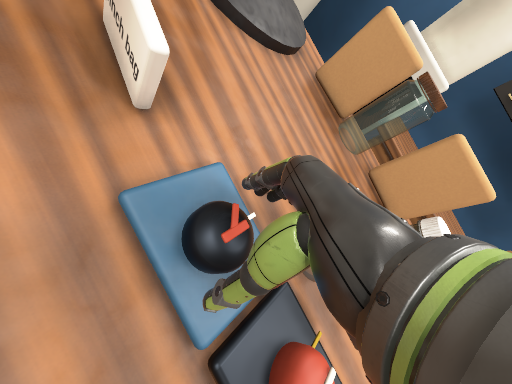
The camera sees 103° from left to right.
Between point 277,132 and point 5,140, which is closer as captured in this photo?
point 5,140

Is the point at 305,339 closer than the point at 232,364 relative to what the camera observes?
No

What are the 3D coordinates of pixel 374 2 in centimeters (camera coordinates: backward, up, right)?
(-205.1, 190.6, 119.2)

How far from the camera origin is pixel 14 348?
0.444ft

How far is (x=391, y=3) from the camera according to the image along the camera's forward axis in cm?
197.6

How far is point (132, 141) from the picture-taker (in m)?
0.23

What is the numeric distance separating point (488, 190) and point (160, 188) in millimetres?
661

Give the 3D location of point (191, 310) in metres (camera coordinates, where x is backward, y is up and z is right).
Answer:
(-0.190, -0.111, -0.060)

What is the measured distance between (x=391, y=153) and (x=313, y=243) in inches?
51.79

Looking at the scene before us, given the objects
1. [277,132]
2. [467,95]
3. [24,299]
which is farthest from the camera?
[467,95]

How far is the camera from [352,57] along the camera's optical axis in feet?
1.80

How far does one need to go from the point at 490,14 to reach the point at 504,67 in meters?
1.21

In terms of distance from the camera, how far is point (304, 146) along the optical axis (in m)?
0.45

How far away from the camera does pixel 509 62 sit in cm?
165.4

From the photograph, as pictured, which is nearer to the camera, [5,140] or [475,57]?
[5,140]

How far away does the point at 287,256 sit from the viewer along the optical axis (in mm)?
97

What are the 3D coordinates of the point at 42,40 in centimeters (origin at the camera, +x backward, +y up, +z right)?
(-20.7, 15.4, -21.7)

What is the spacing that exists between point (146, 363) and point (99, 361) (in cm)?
3.5

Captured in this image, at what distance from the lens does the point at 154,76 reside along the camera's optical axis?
20.6 cm

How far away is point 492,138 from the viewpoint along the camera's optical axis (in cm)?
184.6

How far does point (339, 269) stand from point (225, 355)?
187mm

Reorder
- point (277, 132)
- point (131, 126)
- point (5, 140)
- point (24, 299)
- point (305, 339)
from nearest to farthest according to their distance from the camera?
point (24, 299) → point (5, 140) → point (131, 126) → point (305, 339) → point (277, 132)

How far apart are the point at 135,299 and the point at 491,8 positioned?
5.603ft
